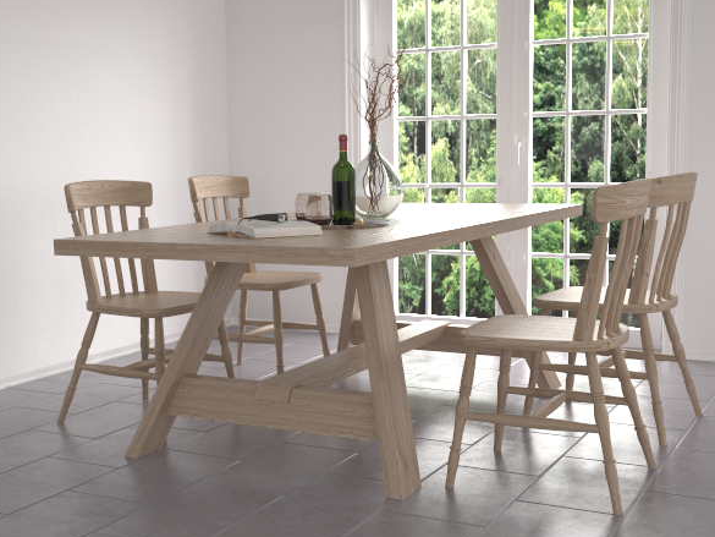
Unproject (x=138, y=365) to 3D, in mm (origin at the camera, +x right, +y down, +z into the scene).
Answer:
(-808, 357, 3954)

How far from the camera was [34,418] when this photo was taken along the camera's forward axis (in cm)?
406

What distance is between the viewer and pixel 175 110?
18.7 feet

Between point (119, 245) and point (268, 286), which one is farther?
point (268, 286)

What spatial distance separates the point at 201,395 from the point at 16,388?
4.71 feet

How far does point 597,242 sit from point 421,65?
9.99 ft

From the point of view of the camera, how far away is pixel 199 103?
19.4 feet

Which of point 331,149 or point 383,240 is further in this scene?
point 331,149

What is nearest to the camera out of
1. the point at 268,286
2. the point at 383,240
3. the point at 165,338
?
the point at 383,240

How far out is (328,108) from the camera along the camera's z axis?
19.3 feet

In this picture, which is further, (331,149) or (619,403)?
(331,149)

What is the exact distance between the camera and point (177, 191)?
5.75m

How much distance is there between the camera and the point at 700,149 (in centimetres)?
510

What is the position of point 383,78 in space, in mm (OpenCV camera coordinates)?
(137, -1032, 5945)

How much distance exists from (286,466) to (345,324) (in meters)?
1.41

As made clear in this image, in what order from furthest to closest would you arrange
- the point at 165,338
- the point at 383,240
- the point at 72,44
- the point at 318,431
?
the point at 165,338 → the point at 72,44 → the point at 318,431 → the point at 383,240

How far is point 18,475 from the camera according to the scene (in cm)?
334

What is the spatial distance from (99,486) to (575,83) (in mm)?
3351

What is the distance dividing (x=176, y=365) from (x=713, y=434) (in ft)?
6.11

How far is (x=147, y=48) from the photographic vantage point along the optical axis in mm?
5461

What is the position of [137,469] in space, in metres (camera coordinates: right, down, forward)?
(-0.70, 0.64, 3.41)

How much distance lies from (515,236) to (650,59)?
1092 millimetres

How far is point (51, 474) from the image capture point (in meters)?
3.35
